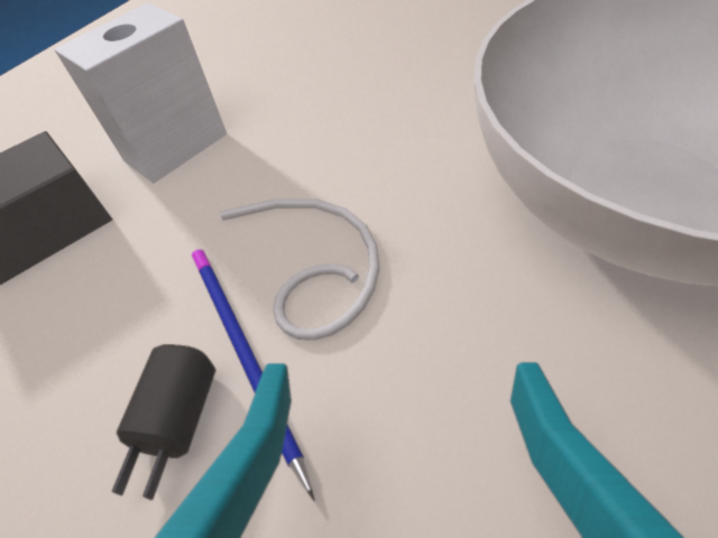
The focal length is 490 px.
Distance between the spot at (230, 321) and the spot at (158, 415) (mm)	58
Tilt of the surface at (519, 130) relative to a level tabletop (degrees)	47
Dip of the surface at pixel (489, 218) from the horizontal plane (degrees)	0
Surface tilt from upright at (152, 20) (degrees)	90
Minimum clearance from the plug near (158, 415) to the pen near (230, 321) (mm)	11
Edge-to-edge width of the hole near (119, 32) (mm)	18
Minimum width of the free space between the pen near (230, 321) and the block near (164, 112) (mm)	76
